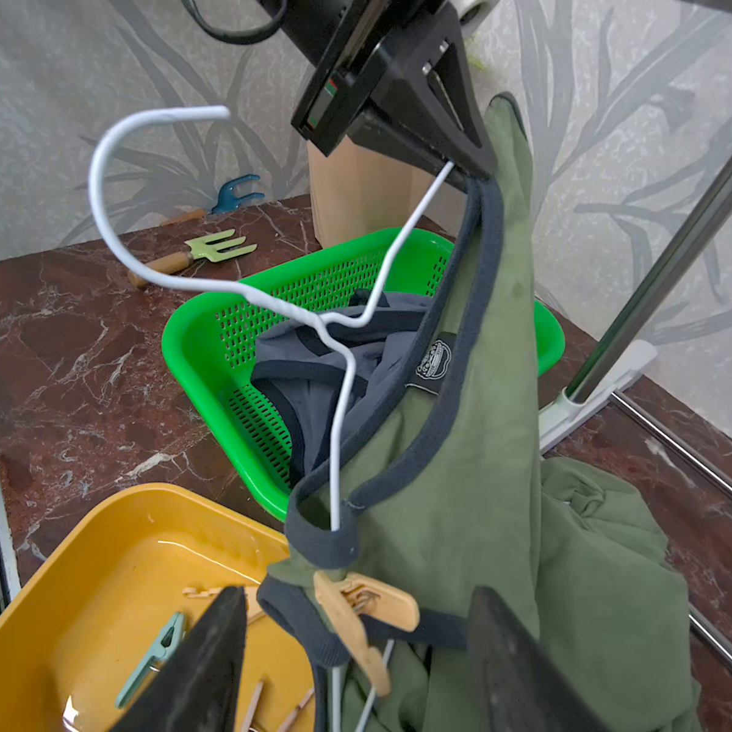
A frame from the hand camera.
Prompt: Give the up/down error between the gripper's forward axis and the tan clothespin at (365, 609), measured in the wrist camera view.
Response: down 8.1 cm

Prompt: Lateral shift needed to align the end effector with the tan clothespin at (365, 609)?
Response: right 0.4 cm

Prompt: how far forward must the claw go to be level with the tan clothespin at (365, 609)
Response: roughly 5.5 cm

